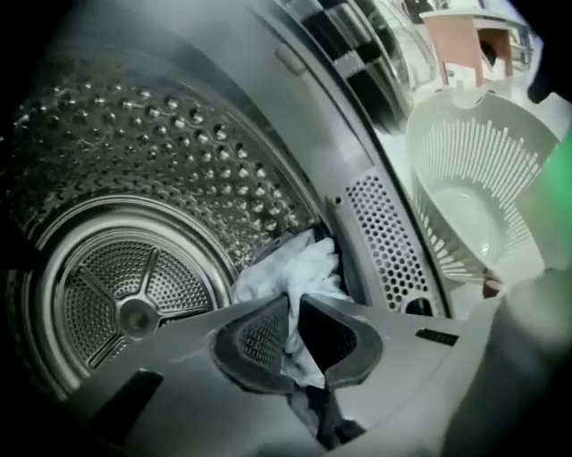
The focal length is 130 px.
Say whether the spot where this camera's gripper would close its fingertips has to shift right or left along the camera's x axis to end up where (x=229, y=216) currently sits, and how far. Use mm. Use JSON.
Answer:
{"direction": "left", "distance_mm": 153}

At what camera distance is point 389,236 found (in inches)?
3.84

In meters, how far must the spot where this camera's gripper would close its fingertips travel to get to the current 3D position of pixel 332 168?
0.120

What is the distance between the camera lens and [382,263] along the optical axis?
9.4cm

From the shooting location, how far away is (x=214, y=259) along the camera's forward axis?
0.355 m

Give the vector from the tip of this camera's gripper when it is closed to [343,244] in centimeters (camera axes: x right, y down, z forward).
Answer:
(4.7, -3.7, 2.2)

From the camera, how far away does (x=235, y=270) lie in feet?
1.222

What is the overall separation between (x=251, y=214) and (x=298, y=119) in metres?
0.212

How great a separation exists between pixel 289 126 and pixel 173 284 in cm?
40.2

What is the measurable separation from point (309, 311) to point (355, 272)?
51 millimetres

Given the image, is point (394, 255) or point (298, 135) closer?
point (394, 255)

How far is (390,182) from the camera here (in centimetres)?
10.3

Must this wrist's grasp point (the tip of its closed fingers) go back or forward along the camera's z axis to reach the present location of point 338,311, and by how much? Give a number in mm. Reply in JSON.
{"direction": "back", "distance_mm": 36}

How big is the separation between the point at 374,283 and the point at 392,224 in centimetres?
5.1

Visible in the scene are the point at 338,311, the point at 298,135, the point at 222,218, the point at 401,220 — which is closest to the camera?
the point at 338,311

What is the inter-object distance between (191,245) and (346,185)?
39.4cm

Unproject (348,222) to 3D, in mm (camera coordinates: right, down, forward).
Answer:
(55, -5, 120)

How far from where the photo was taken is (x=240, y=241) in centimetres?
33.2

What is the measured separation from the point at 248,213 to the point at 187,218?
182mm

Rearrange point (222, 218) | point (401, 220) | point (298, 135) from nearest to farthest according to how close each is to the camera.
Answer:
point (401, 220), point (298, 135), point (222, 218)

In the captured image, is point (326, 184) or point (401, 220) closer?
point (401, 220)

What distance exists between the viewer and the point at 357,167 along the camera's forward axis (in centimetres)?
11.6

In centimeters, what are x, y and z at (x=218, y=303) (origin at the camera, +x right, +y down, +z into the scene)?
(-19.8, 21.2, 32.5)

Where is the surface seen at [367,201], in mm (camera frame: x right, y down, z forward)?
(72, -24, 113)

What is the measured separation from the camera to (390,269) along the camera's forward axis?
8.9 cm

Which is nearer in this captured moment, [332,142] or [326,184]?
[332,142]

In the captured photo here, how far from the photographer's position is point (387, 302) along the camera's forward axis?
0.264 feet
